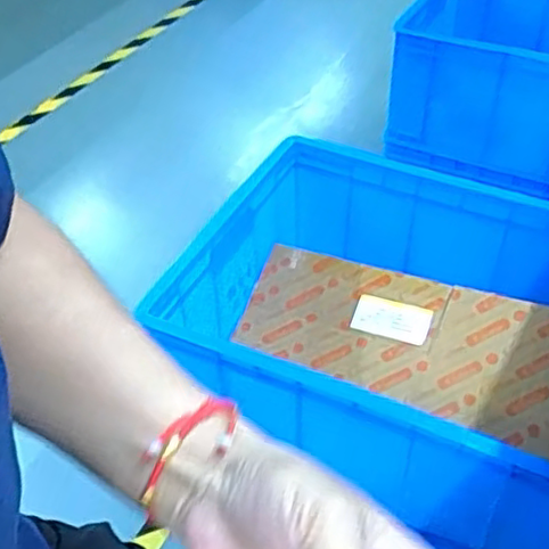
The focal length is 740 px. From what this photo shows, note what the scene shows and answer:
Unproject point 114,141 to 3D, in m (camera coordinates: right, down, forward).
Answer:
(-0.456, -0.377, 2.125)

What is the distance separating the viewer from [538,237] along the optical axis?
97.0 cm

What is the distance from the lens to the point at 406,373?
931mm

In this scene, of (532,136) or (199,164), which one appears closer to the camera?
(532,136)

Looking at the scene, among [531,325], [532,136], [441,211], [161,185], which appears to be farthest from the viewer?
[161,185]

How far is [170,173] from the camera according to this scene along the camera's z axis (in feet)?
6.944

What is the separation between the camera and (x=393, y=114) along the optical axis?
4.729 ft

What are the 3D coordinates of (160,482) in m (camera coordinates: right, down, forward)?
(-0.049, 0.089, 0.310)

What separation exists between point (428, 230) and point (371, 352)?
0.671 feet

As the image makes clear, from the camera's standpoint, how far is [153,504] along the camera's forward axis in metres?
0.311

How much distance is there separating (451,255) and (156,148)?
1.300 m

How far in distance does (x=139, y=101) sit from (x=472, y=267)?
1.447 metres

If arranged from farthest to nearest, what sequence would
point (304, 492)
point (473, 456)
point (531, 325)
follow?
point (531, 325) > point (473, 456) > point (304, 492)

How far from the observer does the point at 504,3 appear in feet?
5.264

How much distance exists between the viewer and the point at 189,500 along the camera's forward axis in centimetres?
30.0

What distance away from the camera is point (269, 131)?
2032mm

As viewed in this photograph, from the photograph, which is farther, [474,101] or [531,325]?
[474,101]

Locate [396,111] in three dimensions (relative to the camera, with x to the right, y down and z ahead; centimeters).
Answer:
(23.6, -31.4, 143.8)

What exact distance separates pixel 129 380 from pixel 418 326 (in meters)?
0.671

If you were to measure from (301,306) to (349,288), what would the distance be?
7.2 centimetres

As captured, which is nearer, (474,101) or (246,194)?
(246,194)

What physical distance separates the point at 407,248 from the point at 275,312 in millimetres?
213

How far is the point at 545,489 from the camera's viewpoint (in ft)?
2.231
